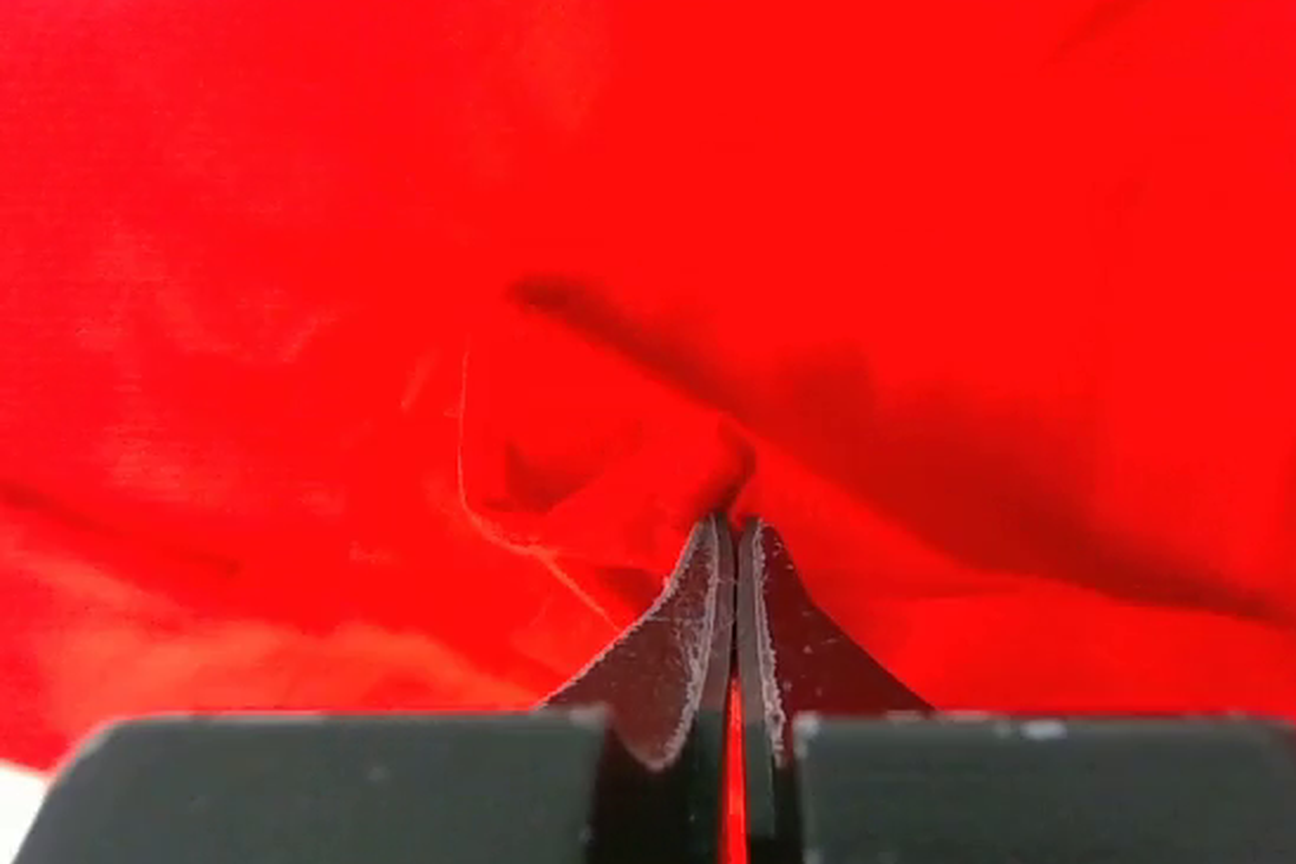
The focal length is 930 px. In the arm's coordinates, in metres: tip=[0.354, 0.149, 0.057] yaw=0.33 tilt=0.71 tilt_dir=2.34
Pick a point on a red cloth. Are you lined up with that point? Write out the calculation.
Red cloth: pixel (1020, 230)
Spot straight below the gripper: (813, 476)
Gap right in the picture ~ 0.038 m
Gap up in the picture ~ 0.049 m
Picture right, in the arm's axes = (cos(yaw), sin(yaw)) = (cos(0.33), sin(0.33)) = (0.946, 0.324)
Picture up, in the arm's axes = (-sin(yaw), cos(yaw)) = (-0.324, 0.946)
Move = gap right * picture right + gap up * picture up = 0.038 * (0.946, 0.324) + 0.049 * (-0.324, 0.946) = (0.020, 0.059) m
Goal = tip + move = (0.354, 0.149) + (0.020, 0.059) = (0.374, 0.208) m
Distance to move = sqrt(0.020**2 + 0.059**2) = 0.062 m
Lined up (within 0.02 m)? 0.062 >= 0.02, so no
